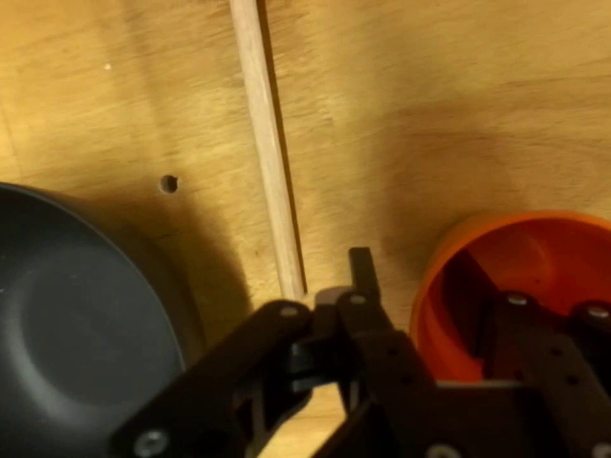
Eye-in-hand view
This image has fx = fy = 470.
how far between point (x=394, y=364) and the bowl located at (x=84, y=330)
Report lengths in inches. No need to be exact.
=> I'd say 9in.
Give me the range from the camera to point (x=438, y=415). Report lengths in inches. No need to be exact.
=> The camera is 3in from point (x=438, y=415).
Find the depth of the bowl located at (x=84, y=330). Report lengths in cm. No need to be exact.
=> Around 27cm.
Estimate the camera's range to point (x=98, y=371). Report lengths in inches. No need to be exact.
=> Estimated at 11in.
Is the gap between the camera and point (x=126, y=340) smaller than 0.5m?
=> Yes
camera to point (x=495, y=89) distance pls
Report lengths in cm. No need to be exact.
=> Looks like 21cm.
